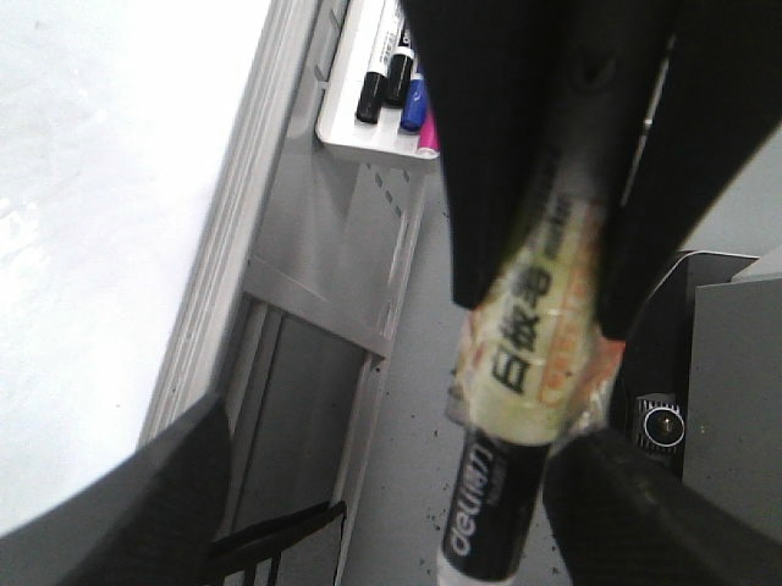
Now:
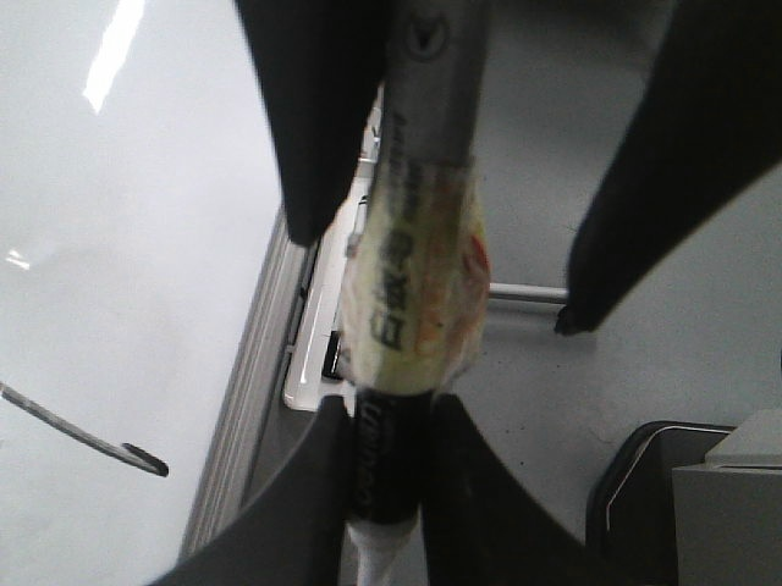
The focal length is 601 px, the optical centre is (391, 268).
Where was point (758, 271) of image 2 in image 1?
out of view
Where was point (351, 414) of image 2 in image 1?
on the gripper
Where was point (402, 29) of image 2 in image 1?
moved
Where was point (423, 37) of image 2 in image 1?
moved
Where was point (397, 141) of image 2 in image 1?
moved
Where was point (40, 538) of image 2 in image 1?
[85, 127]
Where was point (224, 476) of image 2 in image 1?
[260, 120]
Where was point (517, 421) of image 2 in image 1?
hidden
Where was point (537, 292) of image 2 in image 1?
hidden
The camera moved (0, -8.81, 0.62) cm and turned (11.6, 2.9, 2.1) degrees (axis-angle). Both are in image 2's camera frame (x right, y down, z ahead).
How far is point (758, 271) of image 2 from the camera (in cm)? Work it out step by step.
Match in image 1: out of view, so can't triangulate
Estimated depth ≈ 108.0 cm
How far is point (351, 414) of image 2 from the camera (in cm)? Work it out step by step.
Match in image 1: it moves with the camera, so can't triangulate
Estimated depth ≈ 10.4 cm
